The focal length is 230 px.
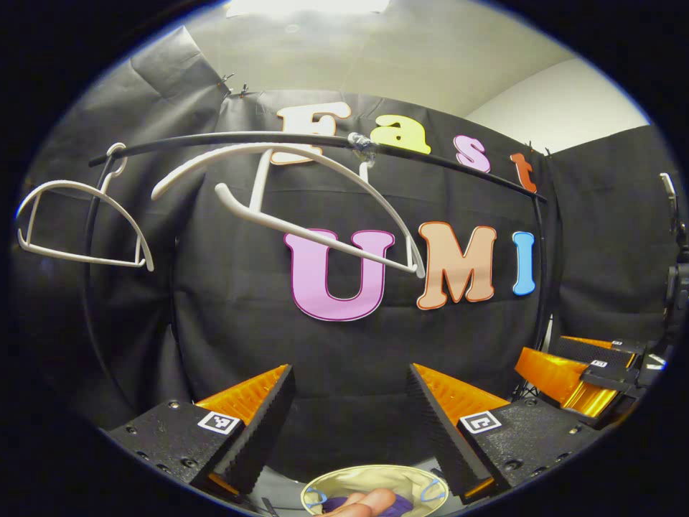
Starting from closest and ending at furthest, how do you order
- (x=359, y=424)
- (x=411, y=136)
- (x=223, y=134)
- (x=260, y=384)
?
1. (x=260, y=384)
2. (x=223, y=134)
3. (x=359, y=424)
4. (x=411, y=136)

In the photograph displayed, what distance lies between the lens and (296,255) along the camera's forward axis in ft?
1.96

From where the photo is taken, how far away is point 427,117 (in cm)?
75.6

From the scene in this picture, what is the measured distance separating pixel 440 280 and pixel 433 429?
0.61 metres

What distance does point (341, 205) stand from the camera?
630 mm

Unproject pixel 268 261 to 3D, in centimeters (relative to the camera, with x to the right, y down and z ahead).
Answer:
(-20.2, 0.7, 58.1)

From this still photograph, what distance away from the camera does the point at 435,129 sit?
746mm

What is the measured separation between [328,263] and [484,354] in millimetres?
653

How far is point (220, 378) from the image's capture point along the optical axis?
48.0cm

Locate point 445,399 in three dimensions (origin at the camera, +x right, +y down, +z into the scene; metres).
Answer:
(0.051, 0.082, 0.087)

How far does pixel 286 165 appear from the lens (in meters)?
0.62

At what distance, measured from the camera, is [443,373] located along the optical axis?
0.61 meters

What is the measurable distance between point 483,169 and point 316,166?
669mm

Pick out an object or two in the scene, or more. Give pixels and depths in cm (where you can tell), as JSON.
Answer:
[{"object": "purple clothes", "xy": [404, 505]}, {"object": "white hanger", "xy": [296, 194]}, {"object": "black rail", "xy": [237, 140], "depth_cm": 21.9}, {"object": "hamper", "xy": [375, 474]}]

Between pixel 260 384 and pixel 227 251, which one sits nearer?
pixel 260 384

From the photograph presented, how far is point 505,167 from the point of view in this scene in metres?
0.79

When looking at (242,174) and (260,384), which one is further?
(242,174)

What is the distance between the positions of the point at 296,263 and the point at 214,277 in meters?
0.23
